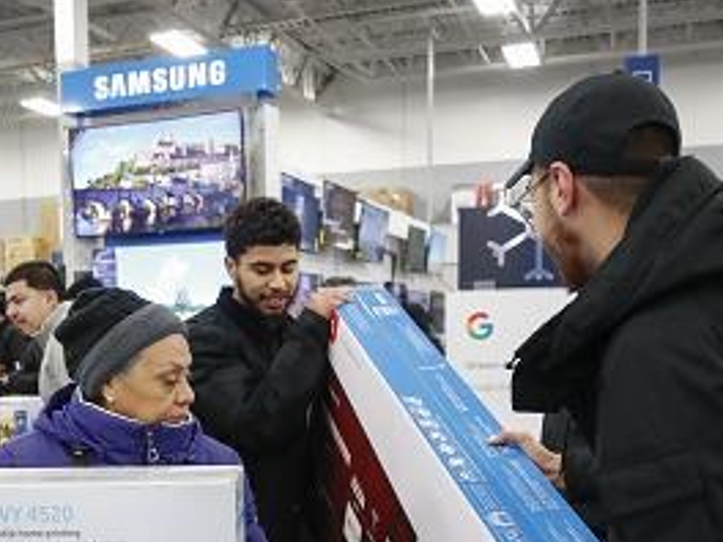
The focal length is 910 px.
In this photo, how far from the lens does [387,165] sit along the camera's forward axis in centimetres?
1528

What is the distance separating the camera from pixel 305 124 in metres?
15.6

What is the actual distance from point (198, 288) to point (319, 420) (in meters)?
2.87

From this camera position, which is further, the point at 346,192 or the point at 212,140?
the point at 346,192

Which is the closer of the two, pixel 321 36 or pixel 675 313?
pixel 675 313

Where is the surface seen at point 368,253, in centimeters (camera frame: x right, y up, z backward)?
(4, 16, -868)

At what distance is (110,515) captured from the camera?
1.13 meters

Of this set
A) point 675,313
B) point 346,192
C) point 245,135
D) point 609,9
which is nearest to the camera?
point 675,313

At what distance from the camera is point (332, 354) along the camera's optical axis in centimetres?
205

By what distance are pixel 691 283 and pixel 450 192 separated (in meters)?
13.6

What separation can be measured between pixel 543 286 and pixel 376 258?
4399 millimetres

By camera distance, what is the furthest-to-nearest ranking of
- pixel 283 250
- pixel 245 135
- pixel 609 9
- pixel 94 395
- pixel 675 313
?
1. pixel 609 9
2. pixel 245 135
3. pixel 283 250
4. pixel 94 395
5. pixel 675 313

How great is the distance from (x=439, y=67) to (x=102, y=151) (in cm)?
1045

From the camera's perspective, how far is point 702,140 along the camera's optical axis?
14.0 m

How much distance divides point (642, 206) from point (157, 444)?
929 mm

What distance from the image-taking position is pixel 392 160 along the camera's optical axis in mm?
15296

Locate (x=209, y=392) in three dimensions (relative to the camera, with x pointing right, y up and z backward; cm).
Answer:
(-40, -32, -233)

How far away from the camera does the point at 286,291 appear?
2471 millimetres

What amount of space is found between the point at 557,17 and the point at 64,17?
7.81 meters

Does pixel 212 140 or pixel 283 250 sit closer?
pixel 283 250

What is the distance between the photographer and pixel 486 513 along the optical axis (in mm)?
1439

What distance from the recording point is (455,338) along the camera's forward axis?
4553mm

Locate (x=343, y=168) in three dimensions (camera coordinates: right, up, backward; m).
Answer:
(-0.35, 1.72, -15.50)
